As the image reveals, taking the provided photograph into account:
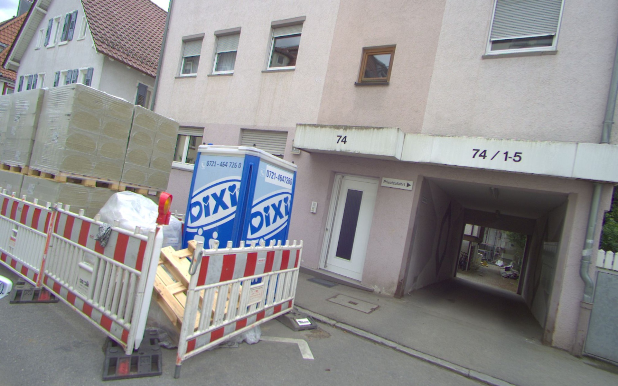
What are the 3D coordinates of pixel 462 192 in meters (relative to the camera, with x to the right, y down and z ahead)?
(4.00, -0.24, 8.38)

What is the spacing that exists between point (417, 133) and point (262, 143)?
3.98 metres

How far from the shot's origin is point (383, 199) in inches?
253

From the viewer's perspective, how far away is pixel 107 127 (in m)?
4.76

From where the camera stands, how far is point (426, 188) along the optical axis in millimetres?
6791

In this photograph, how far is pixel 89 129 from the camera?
4.57m

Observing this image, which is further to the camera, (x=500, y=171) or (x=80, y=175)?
(x=500, y=171)

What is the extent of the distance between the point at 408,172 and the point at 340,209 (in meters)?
1.68

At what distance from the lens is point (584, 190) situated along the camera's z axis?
483 centimetres

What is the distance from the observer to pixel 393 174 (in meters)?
6.36

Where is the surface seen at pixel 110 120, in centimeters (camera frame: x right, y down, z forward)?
(-299, -117, 476)

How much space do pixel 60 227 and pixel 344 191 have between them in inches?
198

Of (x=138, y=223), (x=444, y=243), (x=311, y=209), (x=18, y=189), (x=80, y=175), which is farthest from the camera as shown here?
(x=444, y=243)

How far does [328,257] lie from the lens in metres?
7.03

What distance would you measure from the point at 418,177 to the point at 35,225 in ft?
19.7

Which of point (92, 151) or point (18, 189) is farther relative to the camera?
point (18, 189)

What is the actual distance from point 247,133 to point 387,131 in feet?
14.1

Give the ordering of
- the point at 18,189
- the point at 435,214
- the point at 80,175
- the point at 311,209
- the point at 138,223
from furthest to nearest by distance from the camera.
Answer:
the point at 435,214 → the point at 311,209 → the point at 18,189 → the point at 80,175 → the point at 138,223

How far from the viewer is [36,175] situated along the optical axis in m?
4.97

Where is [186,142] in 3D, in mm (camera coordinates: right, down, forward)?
(-3936, -1802, 10061)

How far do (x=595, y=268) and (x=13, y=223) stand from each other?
845 centimetres

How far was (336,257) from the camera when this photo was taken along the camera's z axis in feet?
23.1

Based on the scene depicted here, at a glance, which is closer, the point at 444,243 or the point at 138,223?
the point at 138,223
